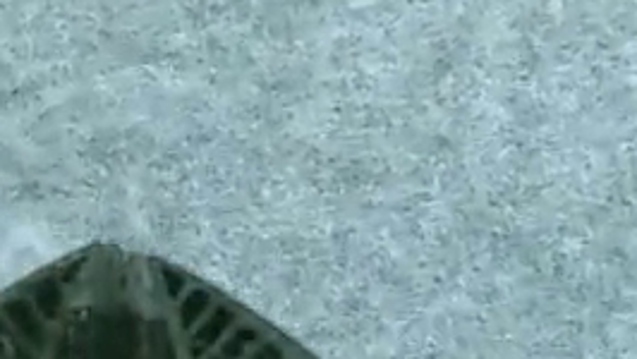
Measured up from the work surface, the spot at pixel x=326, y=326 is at 0.0 centimeters.
